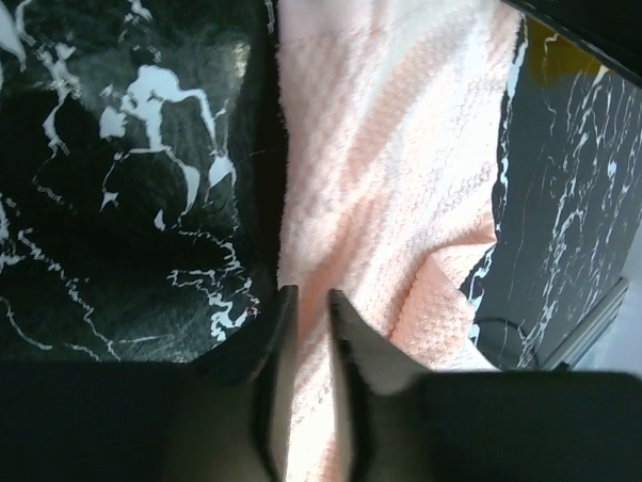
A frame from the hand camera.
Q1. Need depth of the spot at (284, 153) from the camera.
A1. 14.4 cm

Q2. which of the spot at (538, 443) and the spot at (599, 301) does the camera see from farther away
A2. The spot at (599, 301)

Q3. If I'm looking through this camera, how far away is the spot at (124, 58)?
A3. 10.3 cm

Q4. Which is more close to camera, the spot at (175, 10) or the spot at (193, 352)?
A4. The spot at (175, 10)

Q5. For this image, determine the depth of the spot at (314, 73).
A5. 12.8 cm

